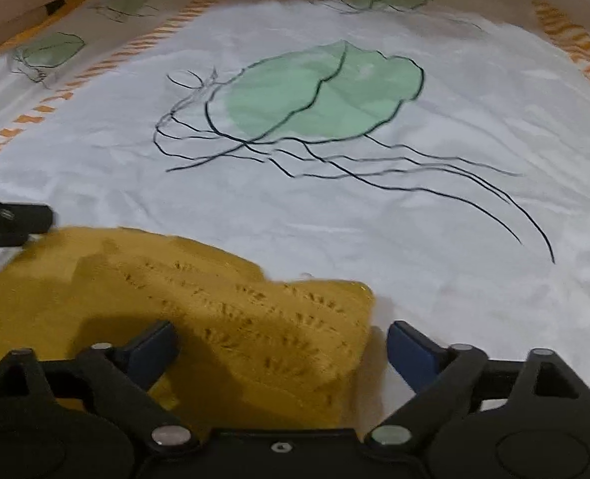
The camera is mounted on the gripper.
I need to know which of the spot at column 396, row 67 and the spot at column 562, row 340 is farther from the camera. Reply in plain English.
The more distant is the spot at column 396, row 67.
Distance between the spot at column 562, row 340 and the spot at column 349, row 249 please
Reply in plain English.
Roughly 4.8 inches.
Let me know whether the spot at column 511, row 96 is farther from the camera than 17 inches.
no
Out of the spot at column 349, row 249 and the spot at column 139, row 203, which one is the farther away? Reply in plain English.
That would be the spot at column 139, row 203.
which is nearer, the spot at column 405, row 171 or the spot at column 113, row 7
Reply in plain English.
Pretty sure it's the spot at column 405, row 171.
